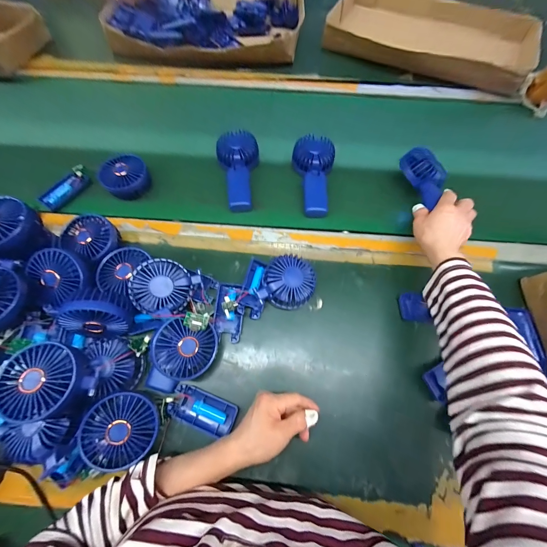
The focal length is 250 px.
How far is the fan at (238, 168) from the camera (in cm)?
49.0
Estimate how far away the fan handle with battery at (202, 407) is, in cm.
35.3
